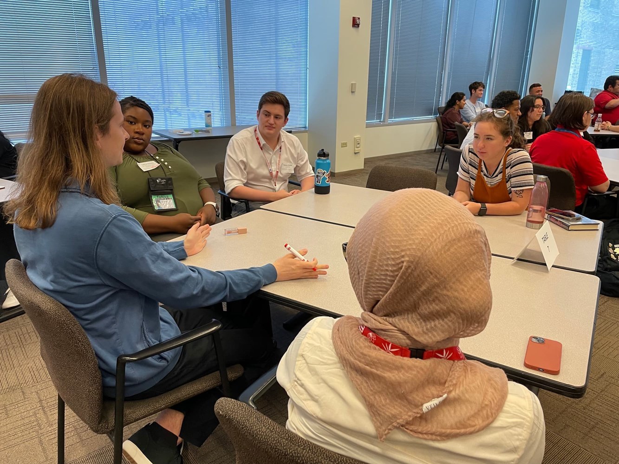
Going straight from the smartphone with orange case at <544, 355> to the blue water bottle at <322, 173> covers 159 centimetres.
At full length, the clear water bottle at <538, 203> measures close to 21 centimetres.
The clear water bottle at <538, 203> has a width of 8 centimetres.
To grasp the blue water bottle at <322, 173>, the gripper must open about 8 centimetres.
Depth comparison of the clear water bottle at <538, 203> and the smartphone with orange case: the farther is the clear water bottle.
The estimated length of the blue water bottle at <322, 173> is 22 centimetres.
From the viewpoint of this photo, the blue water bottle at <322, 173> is 283 centimetres away.
